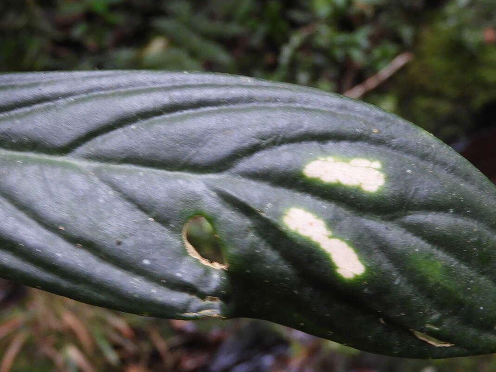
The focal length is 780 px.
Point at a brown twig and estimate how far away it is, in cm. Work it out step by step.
Pixel: (379, 76)
Edges: (348, 97), (412, 54)
Size in the image = sqrt((412 - 348)^2 + (97 - 54)^2) = 77 px
Real size: about 12.6 cm
Depth = focal length * real size / size in the image = 780 * 12.6 / 77 = 127.6 cm
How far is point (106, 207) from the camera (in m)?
0.373
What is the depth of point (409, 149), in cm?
37.1
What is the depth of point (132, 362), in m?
1.062
